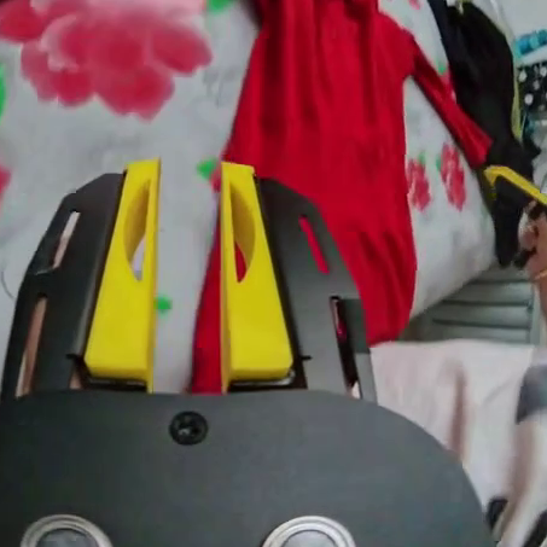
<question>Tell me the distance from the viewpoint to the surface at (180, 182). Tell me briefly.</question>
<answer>Approximately 32.2 cm.</answer>
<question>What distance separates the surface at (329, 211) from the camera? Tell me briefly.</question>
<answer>About 44.8 cm from the camera.</answer>
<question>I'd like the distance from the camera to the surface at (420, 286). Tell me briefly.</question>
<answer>Approximately 66.2 cm.</answer>
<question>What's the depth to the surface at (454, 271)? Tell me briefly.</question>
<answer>78.4 cm from the camera.</answer>
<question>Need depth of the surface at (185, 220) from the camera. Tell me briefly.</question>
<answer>33.0 cm.</answer>
